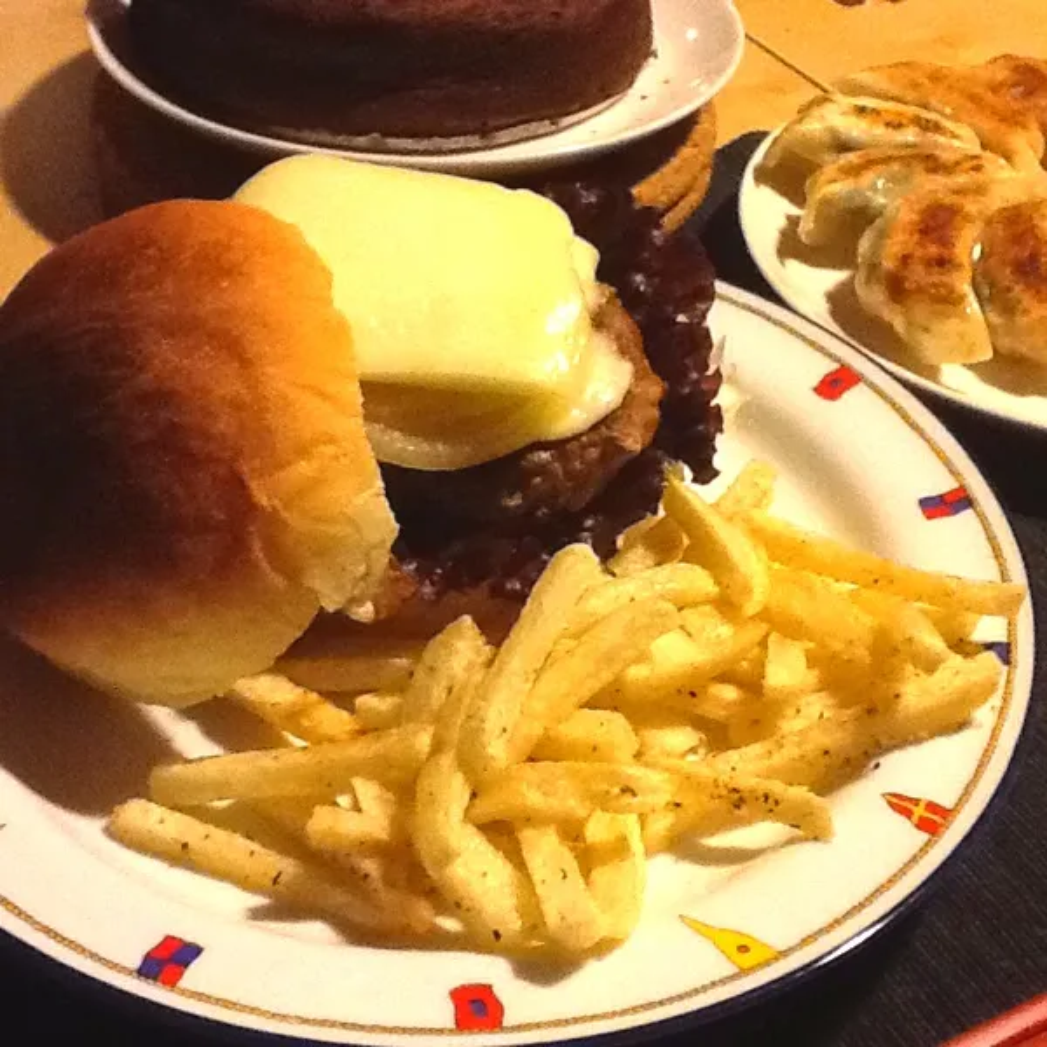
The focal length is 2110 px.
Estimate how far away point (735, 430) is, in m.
0.598
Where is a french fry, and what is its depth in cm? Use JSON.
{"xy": [245, 866], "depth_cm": 43.8}
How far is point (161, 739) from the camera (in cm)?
48.5
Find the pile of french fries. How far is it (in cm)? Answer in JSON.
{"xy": [585, 735], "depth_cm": 44.9}
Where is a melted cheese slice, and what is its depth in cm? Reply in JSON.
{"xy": [454, 306], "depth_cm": 47.9}
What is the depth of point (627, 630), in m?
0.452
